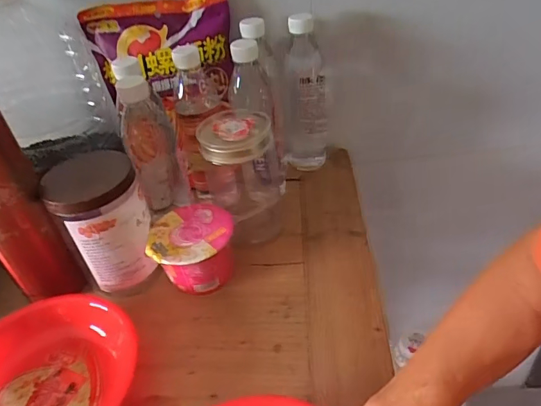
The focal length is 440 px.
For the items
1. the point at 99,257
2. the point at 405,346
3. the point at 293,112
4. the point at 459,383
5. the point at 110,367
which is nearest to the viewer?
the point at 459,383

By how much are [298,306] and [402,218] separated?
410 millimetres

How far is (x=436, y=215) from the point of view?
83.4 cm

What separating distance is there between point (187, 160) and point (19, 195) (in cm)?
23.5

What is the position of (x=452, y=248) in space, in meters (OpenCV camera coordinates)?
(0.363, 0.092, 0.882)

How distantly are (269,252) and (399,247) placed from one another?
40.1 cm

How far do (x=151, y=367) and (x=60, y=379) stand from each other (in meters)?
0.091

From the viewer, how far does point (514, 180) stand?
791mm

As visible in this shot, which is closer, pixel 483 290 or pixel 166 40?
pixel 483 290

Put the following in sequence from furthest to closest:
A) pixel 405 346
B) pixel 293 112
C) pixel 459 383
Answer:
pixel 405 346, pixel 293 112, pixel 459 383

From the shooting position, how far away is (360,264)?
0.523 m

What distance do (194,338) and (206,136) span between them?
0.729 feet

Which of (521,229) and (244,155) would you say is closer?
(244,155)

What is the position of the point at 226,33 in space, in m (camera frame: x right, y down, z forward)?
(-0.061, -0.233, 0.604)

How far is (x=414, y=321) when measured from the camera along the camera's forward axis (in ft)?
3.176

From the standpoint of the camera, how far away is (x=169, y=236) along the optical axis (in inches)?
19.82

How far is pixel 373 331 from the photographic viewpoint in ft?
1.500

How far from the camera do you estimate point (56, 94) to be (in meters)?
0.651

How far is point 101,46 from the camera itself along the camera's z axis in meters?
0.587

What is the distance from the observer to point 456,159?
0.758 meters

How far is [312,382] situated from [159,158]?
306mm

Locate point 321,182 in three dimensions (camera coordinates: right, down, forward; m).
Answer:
(0.077, -0.031, 0.658)
